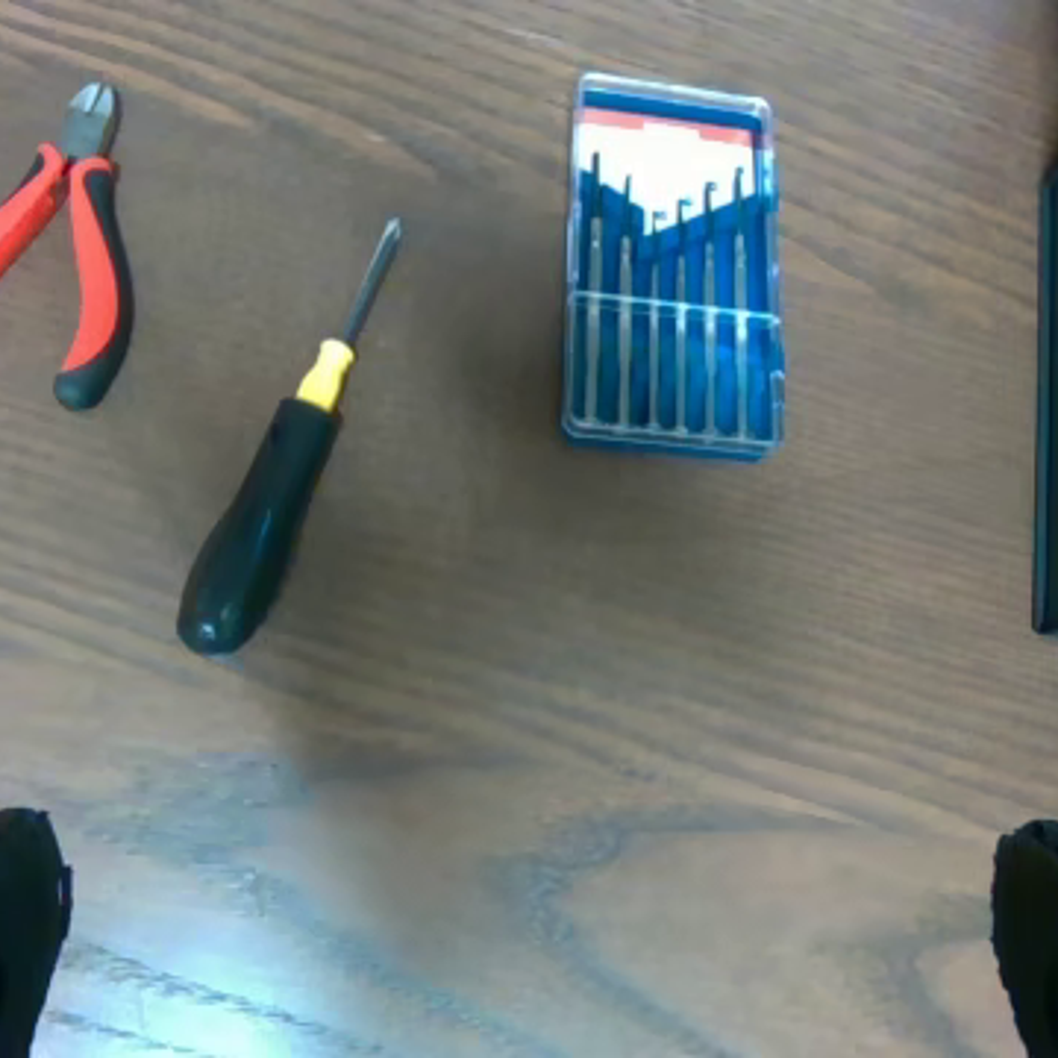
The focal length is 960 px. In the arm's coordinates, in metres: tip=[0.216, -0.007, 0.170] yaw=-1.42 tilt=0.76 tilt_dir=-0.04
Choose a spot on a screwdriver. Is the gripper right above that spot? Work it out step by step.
Screwdriver: pixel (242, 562)
Going straight down, the gripper lands at: (416, 829)
Error right in the image ≈ -0.052 m
Error up in the image ≈ 0.071 m
Image right, in the arm's axes = (cos(yaw), sin(yaw)) = (cos(-1.42), sin(-1.42)) = (0.150, -0.989)
Image up, in the arm's axes = (-sin(yaw), cos(yaw)) = (0.989, 0.150)
Move = error right · image right + error up · image up = -0.052 · (0.150, -0.989) + 0.071 · (0.989, 0.150) = (0.062, 0.062) m
Goal = tip + move = (0.216, -0.007) + (0.062, 0.062) = (0.278, 0.055) m
Distance to move = √(0.062² + 0.062²) = 0.088 m
Lined up (within 0.02 m)? 0.088 ≥ 0.02, so no
